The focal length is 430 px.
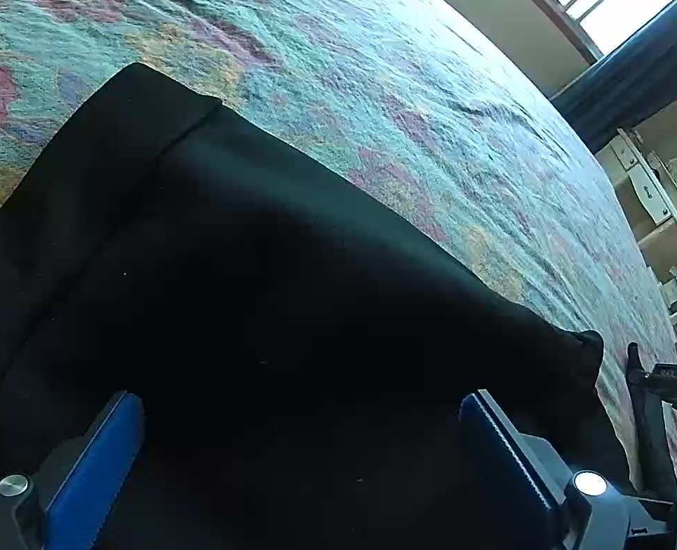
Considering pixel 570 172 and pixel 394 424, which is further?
pixel 570 172

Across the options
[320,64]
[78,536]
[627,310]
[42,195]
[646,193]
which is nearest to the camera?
[78,536]

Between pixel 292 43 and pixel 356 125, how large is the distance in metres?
0.10

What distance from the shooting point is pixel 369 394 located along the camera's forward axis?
6.46 inches

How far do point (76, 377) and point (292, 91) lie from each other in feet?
0.83

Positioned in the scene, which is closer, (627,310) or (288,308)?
(288,308)

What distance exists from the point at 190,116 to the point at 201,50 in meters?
0.14

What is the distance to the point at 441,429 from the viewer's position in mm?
174

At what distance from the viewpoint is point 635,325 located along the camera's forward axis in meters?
0.62

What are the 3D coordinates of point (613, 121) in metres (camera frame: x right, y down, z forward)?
(2.072, -1.131, 2.600)

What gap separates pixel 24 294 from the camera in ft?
0.35

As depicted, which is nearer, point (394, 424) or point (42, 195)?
point (42, 195)

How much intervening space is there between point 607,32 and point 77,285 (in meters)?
3.62

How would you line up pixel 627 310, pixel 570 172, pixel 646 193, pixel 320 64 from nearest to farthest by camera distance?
pixel 320 64
pixel 627 310
pixel 570 172
pixel 646 193

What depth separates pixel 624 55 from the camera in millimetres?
2274

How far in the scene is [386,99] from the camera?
384 mm

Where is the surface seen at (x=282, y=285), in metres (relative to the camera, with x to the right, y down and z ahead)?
(-0.020, 0.004, 0.152)

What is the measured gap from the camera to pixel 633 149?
240.2cm

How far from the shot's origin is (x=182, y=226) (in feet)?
0.45

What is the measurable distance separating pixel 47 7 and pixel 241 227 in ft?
0.73

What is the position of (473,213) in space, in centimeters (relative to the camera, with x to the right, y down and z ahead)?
(11.9, -5.4, 36.5)

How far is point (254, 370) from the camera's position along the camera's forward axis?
0.14 metres

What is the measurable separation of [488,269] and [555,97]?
3.06 m
